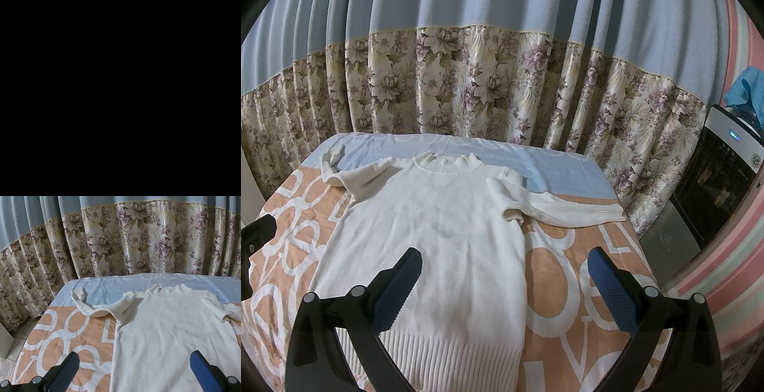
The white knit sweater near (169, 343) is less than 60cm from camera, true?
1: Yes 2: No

1

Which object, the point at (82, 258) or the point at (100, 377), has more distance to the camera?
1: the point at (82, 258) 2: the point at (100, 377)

1

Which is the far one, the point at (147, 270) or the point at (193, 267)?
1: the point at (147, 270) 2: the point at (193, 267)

1

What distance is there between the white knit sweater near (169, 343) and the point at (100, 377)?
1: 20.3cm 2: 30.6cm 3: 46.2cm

1

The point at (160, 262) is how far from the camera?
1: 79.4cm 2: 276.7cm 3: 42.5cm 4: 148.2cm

1

